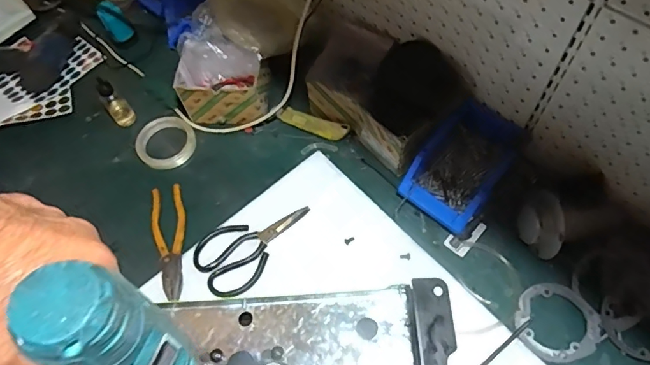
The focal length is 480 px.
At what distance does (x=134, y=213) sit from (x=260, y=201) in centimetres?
20.2

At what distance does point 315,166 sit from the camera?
79.7 cm

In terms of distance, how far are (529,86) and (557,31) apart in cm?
10.0

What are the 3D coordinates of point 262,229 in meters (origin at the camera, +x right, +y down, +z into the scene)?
(-0.096, 0.073, 0.745)

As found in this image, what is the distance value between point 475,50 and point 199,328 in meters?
0.53

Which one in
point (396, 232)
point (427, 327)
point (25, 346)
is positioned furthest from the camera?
point (396, 232)

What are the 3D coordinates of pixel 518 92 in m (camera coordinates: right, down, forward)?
(0.277, -0.129, 0.686)

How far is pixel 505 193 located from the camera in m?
0.69

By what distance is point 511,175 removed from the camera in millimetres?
686

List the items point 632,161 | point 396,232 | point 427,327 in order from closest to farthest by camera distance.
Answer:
point 427,327, point 632,161, point 396,232

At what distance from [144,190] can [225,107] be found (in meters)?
0.19

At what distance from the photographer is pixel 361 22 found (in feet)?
2.73

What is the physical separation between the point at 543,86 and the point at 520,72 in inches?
1.43

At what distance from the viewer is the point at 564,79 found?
619 millimetres

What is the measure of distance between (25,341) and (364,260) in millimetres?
550

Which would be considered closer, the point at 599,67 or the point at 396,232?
the point at 599,67

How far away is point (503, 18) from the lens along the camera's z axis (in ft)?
2.04

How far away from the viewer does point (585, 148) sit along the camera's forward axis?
0.67m

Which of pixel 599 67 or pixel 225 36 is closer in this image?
pixel 599 67

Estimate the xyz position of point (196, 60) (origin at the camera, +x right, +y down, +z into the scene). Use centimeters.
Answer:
(-21.6, -20.5, 81.0)

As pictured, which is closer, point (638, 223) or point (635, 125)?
point (635, 125)

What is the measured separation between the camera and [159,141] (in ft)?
2.75

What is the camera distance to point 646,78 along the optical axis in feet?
1.77
